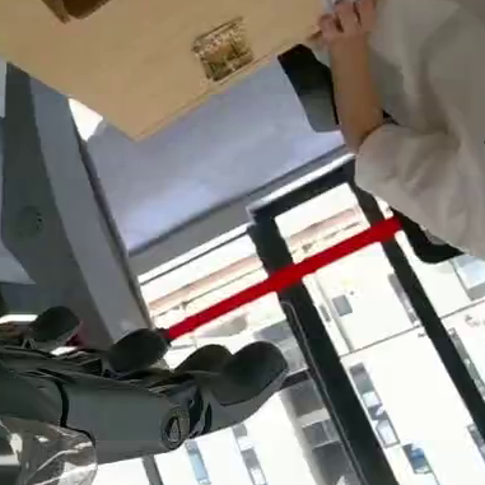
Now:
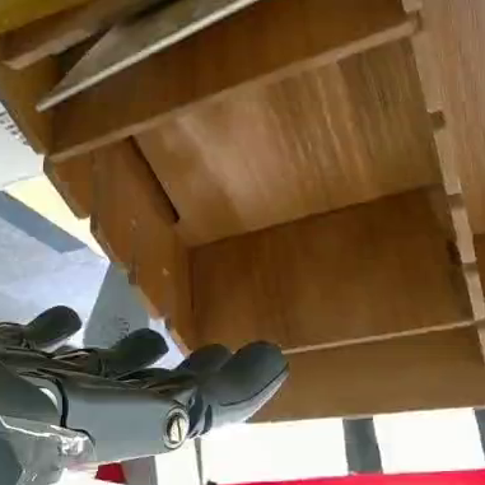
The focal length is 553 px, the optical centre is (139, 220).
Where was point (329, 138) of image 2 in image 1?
out of view
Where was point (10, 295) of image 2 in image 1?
out of view
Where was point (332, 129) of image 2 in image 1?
out of view
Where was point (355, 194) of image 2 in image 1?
out of view
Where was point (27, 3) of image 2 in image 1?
out of view
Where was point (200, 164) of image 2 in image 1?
out of view
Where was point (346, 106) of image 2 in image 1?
out of view
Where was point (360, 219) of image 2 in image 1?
out of view
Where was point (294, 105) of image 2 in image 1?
out of view
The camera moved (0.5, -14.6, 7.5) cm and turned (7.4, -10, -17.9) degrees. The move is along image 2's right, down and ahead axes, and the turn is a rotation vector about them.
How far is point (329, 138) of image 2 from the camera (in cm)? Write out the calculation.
Same point in image 1: out of view, so can't triangulate
Depth ≈ 18.9 cm
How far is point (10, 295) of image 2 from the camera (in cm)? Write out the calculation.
Same point in image 1: out of view, so can't triangulate
Depth ≈ 253.8 cm
